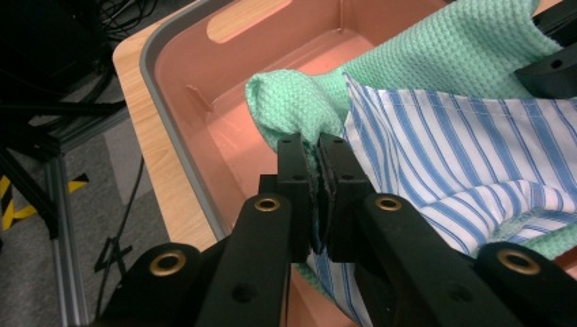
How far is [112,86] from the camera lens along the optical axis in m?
1.300

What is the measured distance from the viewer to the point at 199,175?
166 mm

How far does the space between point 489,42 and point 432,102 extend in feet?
0.120

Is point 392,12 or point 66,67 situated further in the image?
point 66,67

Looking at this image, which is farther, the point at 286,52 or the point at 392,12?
the point at 286,52

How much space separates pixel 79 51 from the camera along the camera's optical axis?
1.232 m

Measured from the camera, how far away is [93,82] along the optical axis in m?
1.309

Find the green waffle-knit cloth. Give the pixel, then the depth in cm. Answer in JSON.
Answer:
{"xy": [300, 102], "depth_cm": 10.4}

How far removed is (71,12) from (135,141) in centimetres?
63.9

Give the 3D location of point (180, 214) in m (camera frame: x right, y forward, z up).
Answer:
(-0.091, 0.248, -0.043)

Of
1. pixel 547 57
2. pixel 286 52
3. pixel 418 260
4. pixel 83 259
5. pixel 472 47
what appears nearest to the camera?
pixel 418 260

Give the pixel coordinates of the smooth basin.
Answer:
(177,102)

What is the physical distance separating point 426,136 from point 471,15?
5.3 centimetres

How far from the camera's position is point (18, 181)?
0.992 m

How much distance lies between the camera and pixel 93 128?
1.198 m

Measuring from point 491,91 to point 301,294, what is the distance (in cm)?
16.1

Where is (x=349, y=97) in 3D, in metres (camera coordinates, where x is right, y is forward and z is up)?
(0.029, 0.141, 0.032)

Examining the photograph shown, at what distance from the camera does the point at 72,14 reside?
1233 mm

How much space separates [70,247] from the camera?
1.008m
